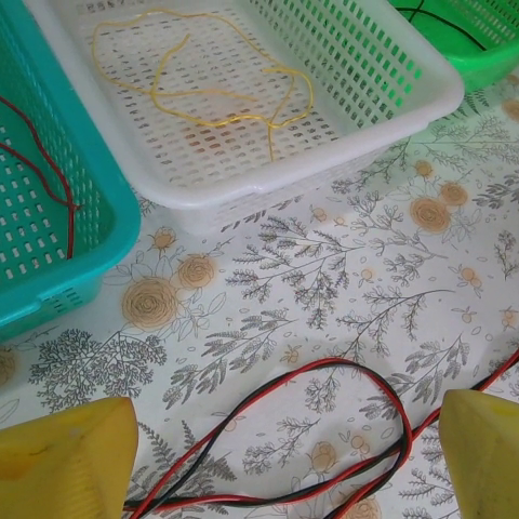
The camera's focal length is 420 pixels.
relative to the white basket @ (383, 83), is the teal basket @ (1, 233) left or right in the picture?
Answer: Left
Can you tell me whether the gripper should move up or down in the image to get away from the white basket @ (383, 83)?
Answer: Down
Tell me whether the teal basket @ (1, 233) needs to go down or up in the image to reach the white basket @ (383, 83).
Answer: Up
